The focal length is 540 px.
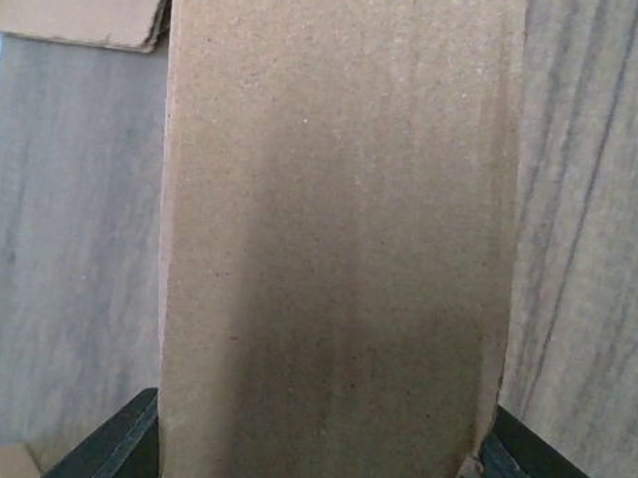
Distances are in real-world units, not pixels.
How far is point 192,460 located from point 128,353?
0.301m

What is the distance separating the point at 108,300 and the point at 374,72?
13.44 inches

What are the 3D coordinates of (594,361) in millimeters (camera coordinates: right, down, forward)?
(96, 43, 192)

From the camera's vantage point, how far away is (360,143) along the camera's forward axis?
74 millimetres

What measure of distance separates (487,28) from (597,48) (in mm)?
147

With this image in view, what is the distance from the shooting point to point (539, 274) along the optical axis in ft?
0.665

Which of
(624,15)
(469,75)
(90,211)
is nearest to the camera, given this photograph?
(469,75)

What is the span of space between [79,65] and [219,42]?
15.16 inches

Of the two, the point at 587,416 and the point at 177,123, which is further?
the point at 587,416

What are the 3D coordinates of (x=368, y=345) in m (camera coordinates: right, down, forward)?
(0.007, 0.015, 0.076)

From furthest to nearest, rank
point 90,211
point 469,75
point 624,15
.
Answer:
point 90,211, point 624,15, point 469,75

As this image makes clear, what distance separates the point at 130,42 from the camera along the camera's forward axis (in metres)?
0.343

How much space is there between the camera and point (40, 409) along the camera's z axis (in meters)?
0.424

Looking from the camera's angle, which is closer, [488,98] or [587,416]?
[488,98]

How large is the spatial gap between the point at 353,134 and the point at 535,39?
16.3 cm

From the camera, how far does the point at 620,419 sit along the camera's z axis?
0.612 ft

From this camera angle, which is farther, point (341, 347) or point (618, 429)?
point (618, 429)

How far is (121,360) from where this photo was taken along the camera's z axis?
35.9 centimetres

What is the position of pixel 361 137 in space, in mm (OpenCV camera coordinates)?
(6, -14, 74)

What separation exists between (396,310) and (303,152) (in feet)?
0.083

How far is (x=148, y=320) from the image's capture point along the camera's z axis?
1.127 feet

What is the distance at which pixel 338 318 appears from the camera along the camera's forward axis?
0.249 feet

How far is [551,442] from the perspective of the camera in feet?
0.656
